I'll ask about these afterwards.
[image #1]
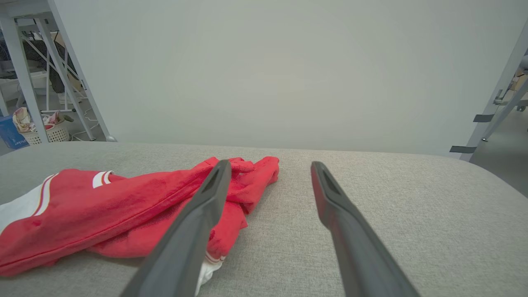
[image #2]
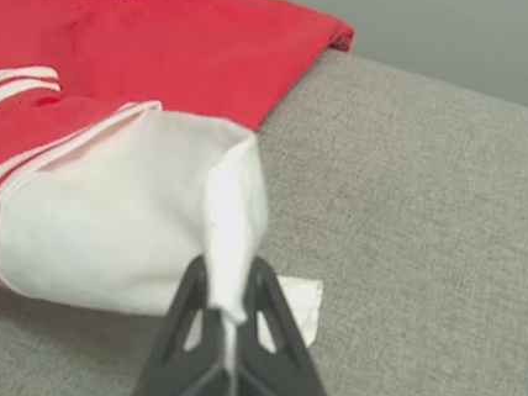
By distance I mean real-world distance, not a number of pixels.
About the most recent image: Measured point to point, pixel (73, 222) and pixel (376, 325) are 13.2 centimeters apart.
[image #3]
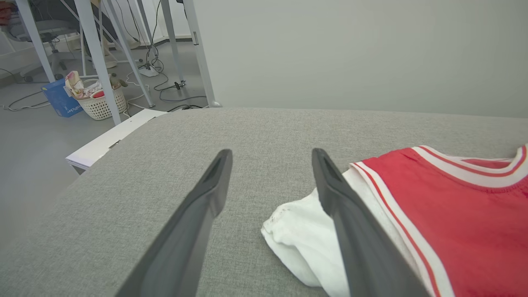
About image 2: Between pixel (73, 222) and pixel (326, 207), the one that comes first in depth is pixel (73, 222).
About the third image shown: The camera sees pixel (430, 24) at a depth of 42.1 centimeters.
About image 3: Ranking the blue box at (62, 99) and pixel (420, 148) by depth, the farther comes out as the blue box at (62, 99).
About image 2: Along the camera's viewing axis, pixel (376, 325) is 22.3 centimeters out.
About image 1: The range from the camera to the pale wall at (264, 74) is 54.1 centimeters.
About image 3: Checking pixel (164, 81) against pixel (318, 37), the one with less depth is pixel (318, 37).
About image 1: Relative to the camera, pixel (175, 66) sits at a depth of 57.8 centimeters.
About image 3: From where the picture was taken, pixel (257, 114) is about 36.0 centimeters away.
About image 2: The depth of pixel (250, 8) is 33.8 centimeters.
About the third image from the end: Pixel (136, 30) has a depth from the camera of 54.8 centimeters.
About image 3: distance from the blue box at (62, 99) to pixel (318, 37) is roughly 148.0 centimeters
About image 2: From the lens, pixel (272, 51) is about 31.4 centimeters away.
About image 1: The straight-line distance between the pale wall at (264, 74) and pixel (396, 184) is 40.1 centimeters.
